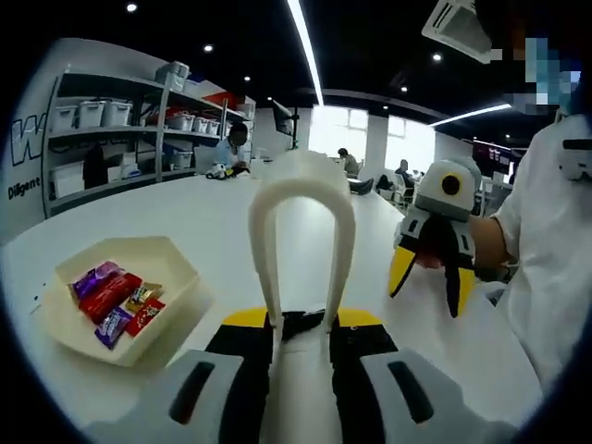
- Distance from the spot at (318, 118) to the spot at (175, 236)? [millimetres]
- About 5862 millimetres.
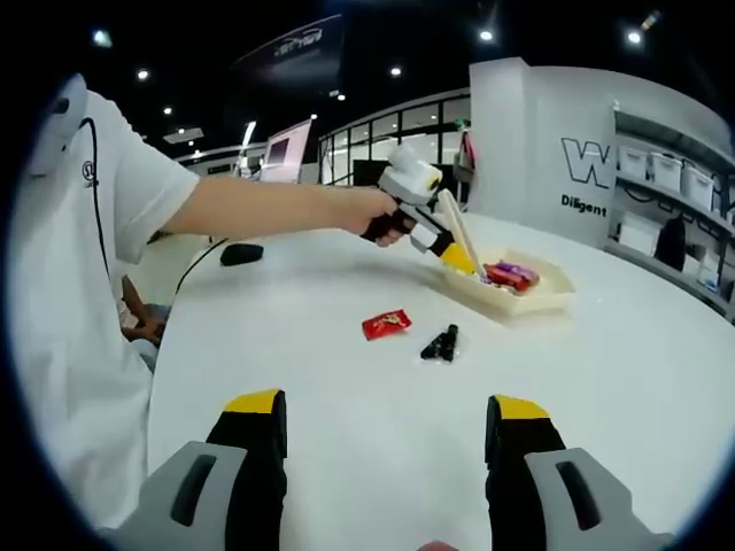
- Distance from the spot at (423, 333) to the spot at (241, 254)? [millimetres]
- About 395 millimetres.
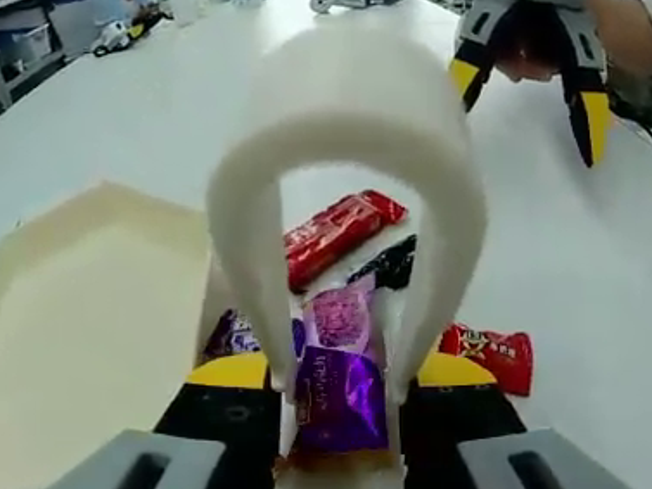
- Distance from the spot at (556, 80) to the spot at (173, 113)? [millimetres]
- About 458 millimetres.
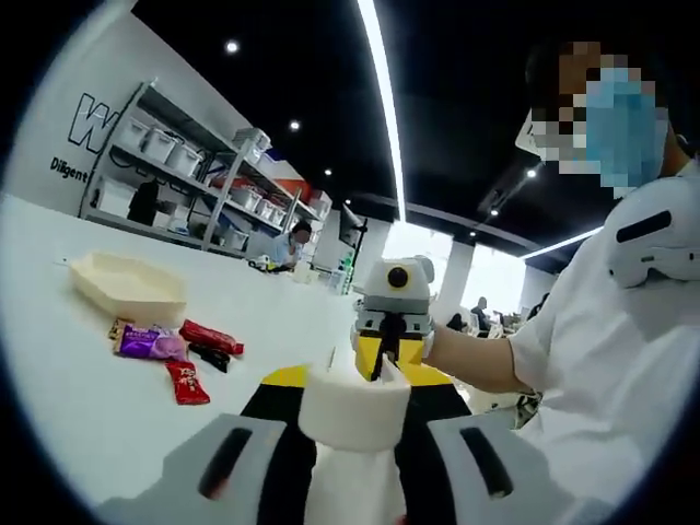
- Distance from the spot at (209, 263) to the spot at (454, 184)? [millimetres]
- About 3955 millimetres.
